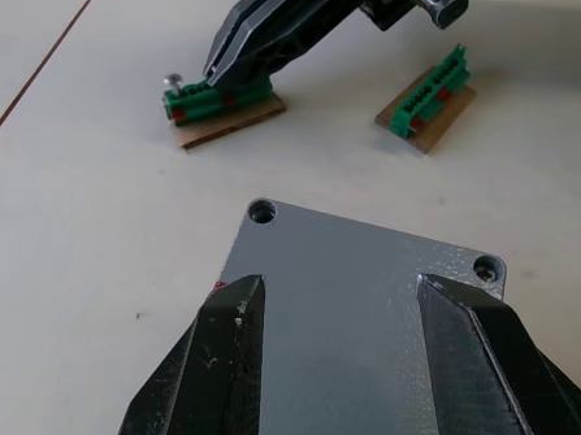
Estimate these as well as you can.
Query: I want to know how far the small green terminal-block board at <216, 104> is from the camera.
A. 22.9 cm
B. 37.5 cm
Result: A.
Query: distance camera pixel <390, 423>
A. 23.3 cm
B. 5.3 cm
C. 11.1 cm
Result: C.
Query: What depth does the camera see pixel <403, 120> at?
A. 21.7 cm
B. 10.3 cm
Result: A.
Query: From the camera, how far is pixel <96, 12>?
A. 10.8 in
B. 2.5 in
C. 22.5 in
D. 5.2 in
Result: A.
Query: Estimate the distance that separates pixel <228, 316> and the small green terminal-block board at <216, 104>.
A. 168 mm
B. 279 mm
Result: A.
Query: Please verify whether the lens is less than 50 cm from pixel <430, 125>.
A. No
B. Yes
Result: B.
